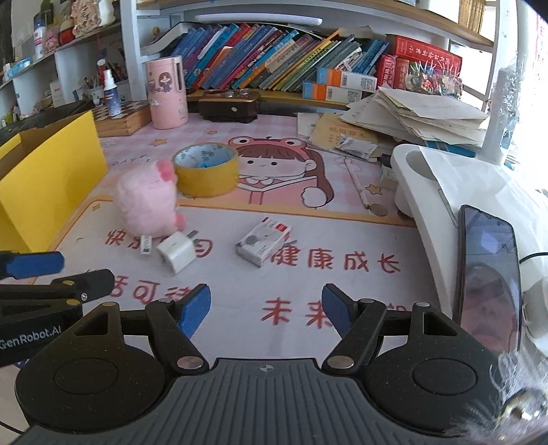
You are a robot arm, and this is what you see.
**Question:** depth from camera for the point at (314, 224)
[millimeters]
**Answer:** Estimated at 284 millimeters.

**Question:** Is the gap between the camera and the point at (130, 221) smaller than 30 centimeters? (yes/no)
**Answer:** Yes

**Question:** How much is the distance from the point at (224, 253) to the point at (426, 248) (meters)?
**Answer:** My estimate is 0.195 meters.

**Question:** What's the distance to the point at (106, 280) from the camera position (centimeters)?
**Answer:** That's 12.7 centimeters.

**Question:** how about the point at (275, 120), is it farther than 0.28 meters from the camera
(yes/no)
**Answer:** Yes

